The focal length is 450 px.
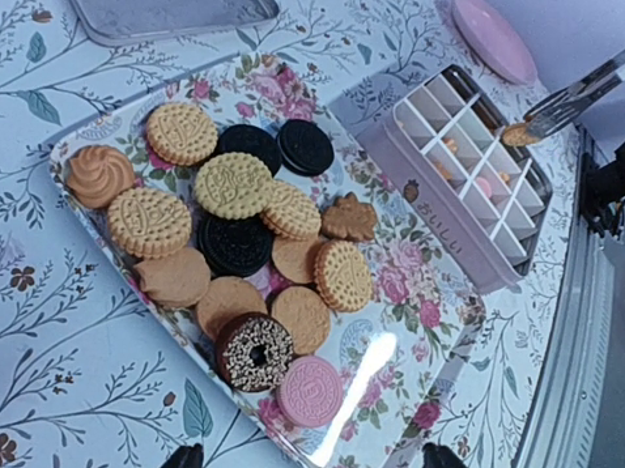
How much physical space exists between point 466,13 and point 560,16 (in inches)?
9.47

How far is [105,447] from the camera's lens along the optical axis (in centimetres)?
19.3

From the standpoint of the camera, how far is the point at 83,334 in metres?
0.210

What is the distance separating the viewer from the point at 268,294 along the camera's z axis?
273 millimetres

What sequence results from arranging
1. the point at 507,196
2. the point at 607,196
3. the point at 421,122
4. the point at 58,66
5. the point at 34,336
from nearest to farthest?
1. the point at 34,336
2. the point at 58,66
3. the point at 421,122
4. the point at 507,196
5. the point at 607,196

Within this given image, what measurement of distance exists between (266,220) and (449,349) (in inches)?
7.20

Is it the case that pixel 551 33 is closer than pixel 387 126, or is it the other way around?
pixel 387 126

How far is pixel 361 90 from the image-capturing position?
416 mm

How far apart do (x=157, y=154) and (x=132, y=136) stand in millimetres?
21

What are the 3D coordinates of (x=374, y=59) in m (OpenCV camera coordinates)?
(0.067, -0.188, 0.453)

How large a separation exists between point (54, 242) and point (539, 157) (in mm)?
614

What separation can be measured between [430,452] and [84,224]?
203 millimetres

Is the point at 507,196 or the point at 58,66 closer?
the point at 58,66

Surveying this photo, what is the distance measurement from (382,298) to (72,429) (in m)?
0.222

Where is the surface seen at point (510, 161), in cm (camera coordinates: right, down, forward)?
(20.2, -7.5, 42.2)

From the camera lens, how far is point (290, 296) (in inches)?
10.70

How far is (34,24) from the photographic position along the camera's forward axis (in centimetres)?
25.9

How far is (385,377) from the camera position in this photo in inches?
11.60

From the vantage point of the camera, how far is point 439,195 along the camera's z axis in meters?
0.336

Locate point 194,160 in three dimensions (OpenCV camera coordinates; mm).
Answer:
(-75, -47, 274)

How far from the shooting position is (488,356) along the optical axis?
36.5cm

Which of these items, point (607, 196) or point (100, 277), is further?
point (607, 196)

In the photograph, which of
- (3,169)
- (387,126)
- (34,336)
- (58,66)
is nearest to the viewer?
(34,336)
